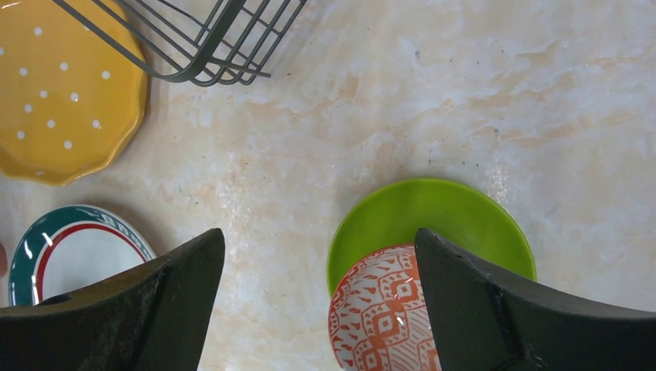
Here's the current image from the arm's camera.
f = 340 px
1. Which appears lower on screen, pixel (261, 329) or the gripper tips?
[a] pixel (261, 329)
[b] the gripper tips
[a]
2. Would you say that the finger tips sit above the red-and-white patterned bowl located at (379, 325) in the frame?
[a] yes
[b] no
[a]
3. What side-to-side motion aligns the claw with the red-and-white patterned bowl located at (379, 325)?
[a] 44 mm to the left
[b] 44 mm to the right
[b]
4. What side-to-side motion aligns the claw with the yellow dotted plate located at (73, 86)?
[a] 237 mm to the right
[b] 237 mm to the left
[b]
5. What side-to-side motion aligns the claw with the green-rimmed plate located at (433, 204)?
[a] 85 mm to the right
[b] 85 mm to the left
[a]
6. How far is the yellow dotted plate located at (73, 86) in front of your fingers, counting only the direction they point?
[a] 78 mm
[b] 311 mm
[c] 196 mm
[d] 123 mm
[c]
